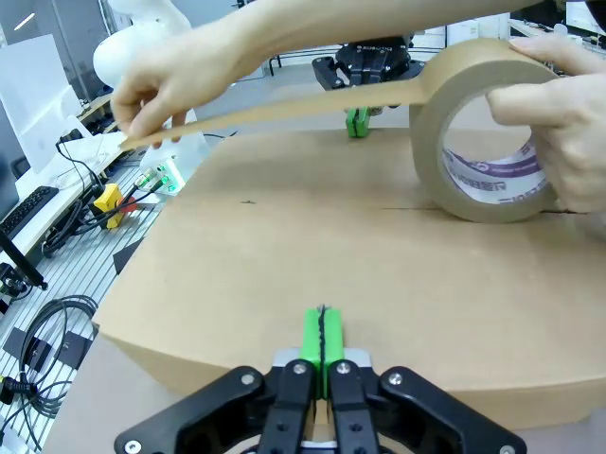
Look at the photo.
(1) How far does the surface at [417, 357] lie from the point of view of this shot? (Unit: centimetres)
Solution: The camera is separated from the surface at [417, 357] by 14.8 centimetres.
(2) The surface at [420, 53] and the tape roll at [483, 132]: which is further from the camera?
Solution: Between the surface at [420, 53] and the tape roll at [483, 132], the one lying at greater depth is the surface at [420, 53].
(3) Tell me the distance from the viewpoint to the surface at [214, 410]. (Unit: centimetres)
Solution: The depth of the surface at [214, 410] is 8.8 centimetres.
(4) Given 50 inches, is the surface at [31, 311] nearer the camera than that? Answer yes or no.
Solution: yes
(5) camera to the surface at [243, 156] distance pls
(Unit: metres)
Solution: The camera sees the surface at [243, 156] at a depth of 0.320 metres.
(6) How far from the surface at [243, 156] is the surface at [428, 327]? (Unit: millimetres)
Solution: Between the surface at [428, 327] and the surface at [243, 156], the distance is 237 millimetres.
